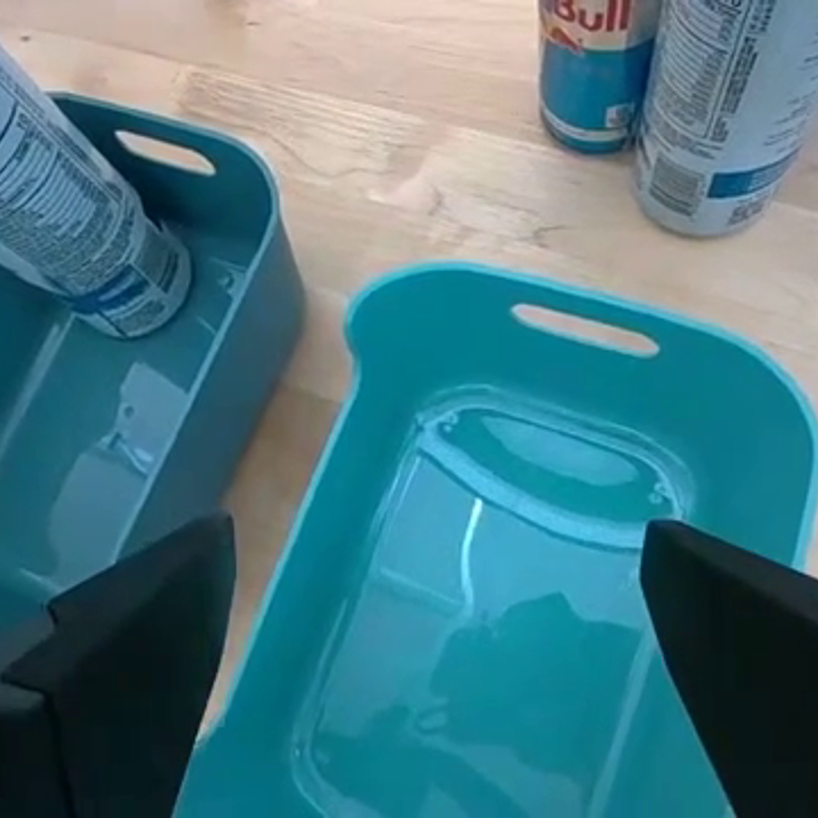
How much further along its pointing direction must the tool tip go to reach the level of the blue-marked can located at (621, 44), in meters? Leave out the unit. 0.188
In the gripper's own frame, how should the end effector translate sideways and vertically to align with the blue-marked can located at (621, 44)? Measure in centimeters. 7.5 to the right, 8.7 up
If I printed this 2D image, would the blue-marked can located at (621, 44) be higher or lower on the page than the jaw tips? higher
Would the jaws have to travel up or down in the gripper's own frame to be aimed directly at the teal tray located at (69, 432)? down
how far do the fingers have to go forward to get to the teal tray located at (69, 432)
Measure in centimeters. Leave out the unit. 21.4
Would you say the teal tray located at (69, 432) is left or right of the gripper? left
